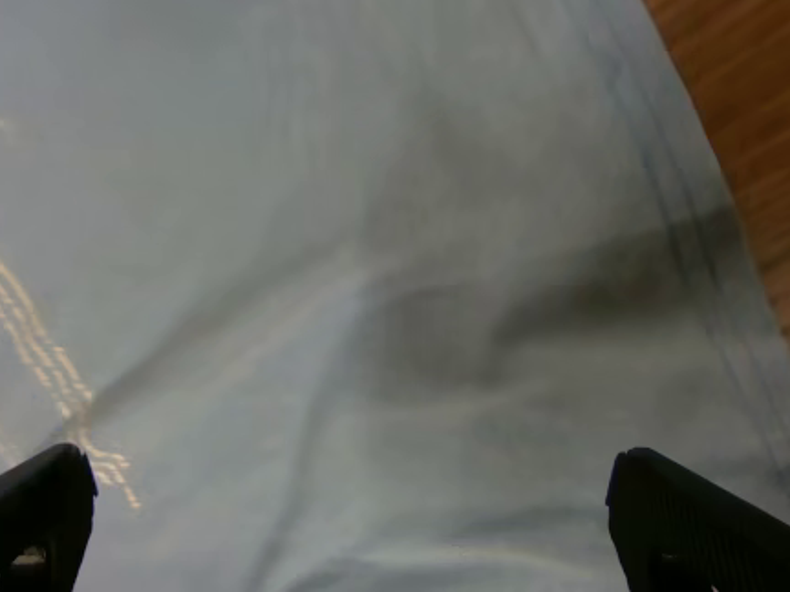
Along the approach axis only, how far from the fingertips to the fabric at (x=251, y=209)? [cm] 12
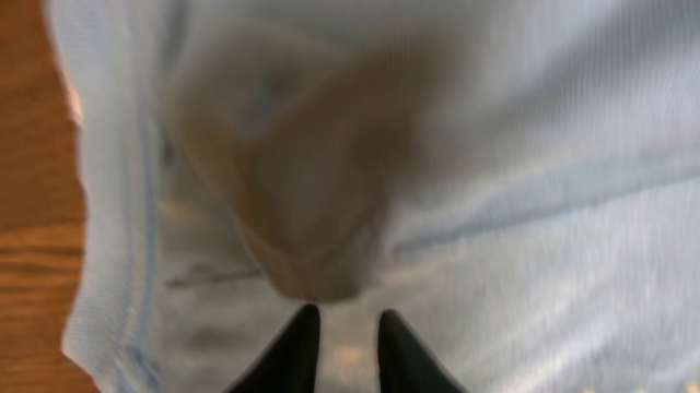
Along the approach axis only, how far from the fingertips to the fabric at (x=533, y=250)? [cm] 2
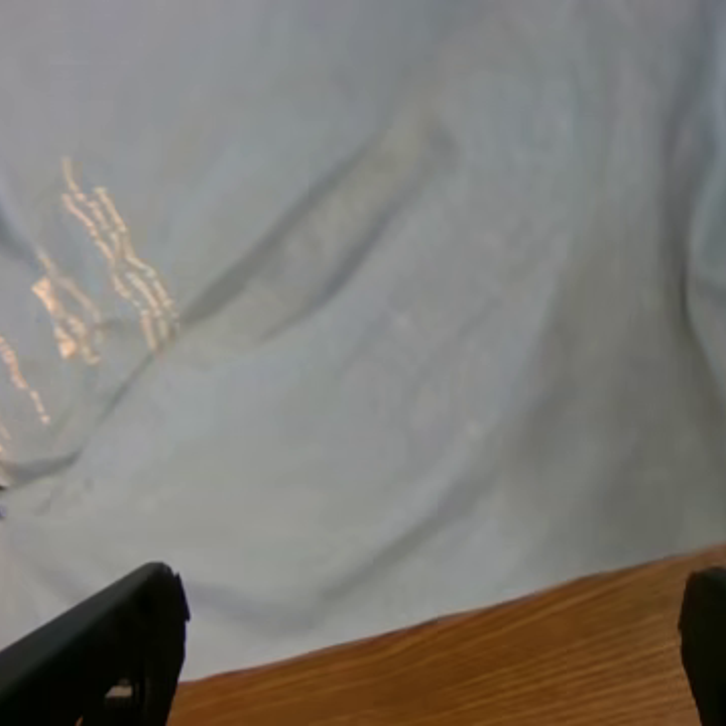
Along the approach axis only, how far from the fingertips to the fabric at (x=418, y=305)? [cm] 12
